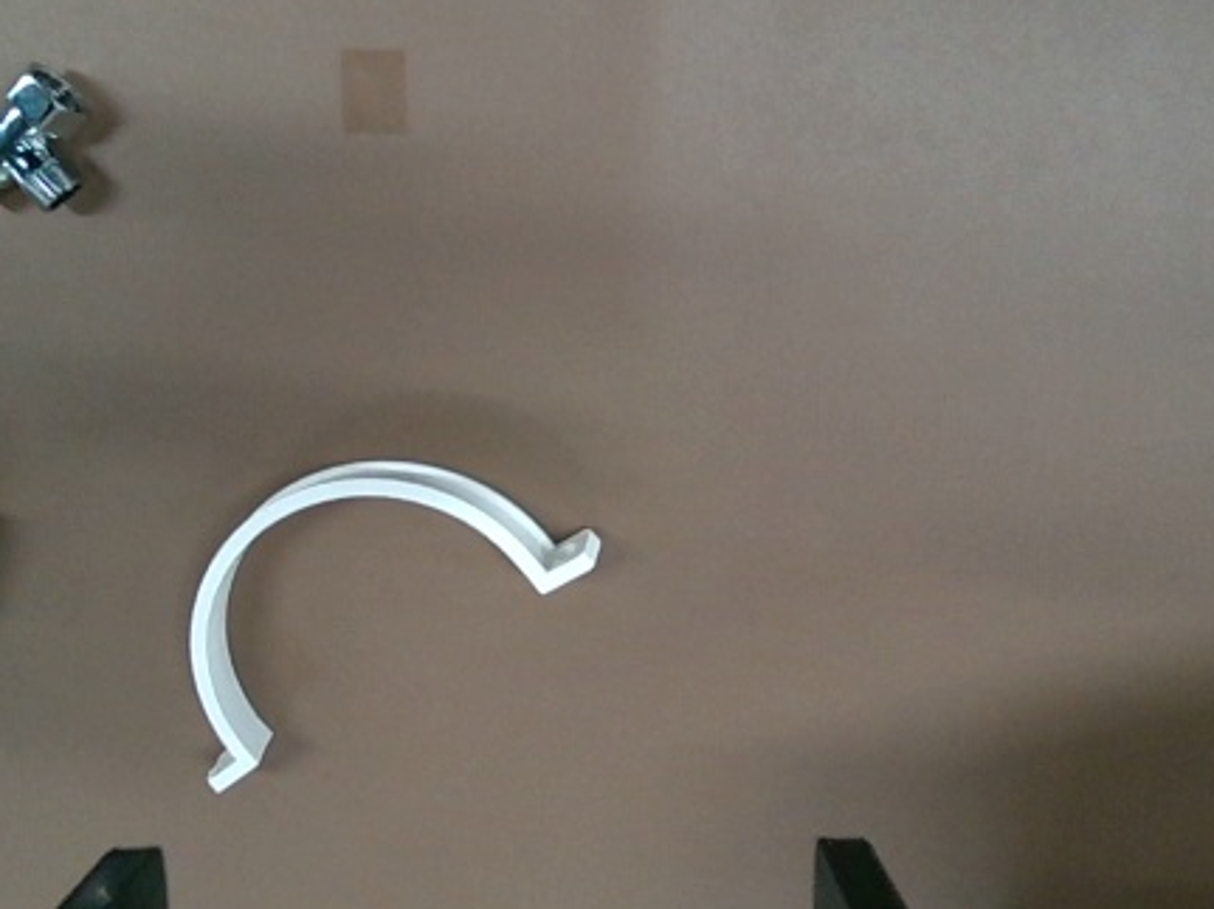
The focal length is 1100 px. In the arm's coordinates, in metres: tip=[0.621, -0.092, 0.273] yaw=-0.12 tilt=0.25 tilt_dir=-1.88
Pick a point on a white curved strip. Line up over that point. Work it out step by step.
White curved strip: pixel (547, 564)
Spot straight below the gripper: (571, 381)
Offset right in the picture ~ -0.010 m
Offset up in the picture ~ -0.070 m
Picture right, in the arm's axes = (cos(yaw), sin(yaw)) = (cos(-0.12), sin(-0.12)) = (0.993, -0.120)
Picture up, in the arm's axes = (-sin(yaw), cos(yaw)) = (0.120, 0.993)
Move = offset right * picture right + offset up * picture up = -0.010 * (0.993, -0.120) + (-0.070) * (0.120, 0.993) = (-0.018, -0.068) m
New position = tip + move = (0.621, -0.092) + (-0.018, -0.068) = (0.603, -0.160) m
Length of the move = sqrt((-0.018)**2 + (-0.068)**2) = 0.070 m
Already lined up (within 0.02 m)? 0.070 >= 0.02, so no
